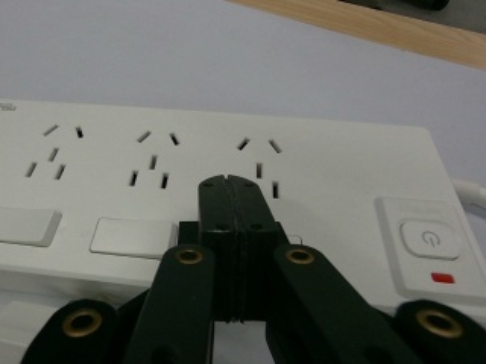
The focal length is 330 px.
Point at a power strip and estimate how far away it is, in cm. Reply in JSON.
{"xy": [53, 200], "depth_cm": 12.8}
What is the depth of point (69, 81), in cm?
21.2
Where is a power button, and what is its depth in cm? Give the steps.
Pixel: (430, 240)
Edges: (403, 239), (457, 239)
Size in the image = 457 − 403 = 54 px
Real size ≈ 1.8 cm
Depth = focal length × real size / size in the image = 330 × 1.8 / 54 = 11.0 cm
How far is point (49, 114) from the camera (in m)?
0.157
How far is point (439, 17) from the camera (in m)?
1.459
